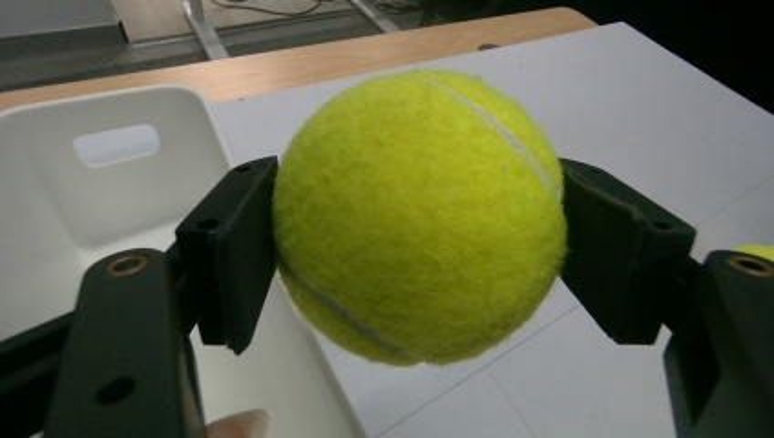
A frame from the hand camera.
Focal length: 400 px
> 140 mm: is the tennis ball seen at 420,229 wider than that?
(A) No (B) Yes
(A) No
